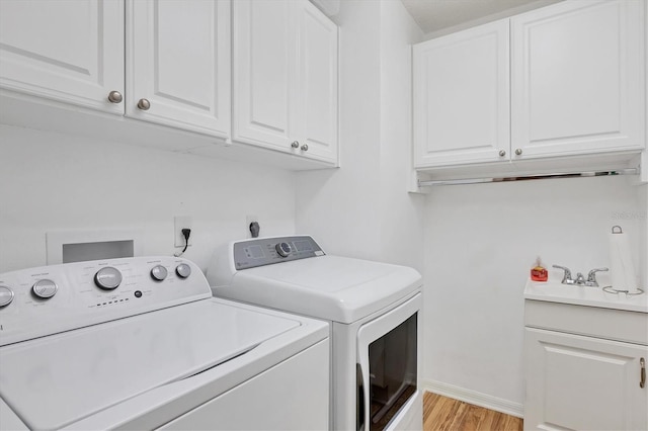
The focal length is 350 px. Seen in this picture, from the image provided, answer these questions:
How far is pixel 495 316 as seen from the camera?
91.1 inches

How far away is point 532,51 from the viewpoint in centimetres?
186

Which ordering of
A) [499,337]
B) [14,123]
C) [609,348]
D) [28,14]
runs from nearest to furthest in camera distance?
[28,14] < [14,123] < [609,348] < [499,337]

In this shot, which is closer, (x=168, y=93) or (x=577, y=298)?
(x=168, y=93)

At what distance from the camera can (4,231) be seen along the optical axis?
103 cm

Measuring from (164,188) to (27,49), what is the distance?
27.1 inches

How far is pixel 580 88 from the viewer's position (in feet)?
5.72

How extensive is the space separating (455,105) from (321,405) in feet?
5.84

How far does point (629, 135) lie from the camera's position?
1639 mm

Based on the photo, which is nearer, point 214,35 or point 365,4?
point 214,35

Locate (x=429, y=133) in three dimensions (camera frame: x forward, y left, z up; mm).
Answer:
(2154, -652, 508)

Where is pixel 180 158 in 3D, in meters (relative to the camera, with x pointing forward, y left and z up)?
(1.51, 0.62, 0.25)

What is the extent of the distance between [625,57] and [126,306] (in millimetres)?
2345

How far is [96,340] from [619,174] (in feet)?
7.45

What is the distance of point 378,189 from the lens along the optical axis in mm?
1865

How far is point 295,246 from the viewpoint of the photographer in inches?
71.4

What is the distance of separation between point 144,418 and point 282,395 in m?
0.36

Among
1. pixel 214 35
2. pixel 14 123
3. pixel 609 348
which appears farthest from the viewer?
pixel 609 348

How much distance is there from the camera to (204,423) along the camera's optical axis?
0.67 meters

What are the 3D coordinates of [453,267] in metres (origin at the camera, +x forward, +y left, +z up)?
(2.46, -0.91, -0.37)

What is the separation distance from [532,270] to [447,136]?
957 millimetres

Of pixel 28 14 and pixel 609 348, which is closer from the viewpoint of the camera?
pixel 28 14

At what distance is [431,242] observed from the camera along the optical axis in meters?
2.54
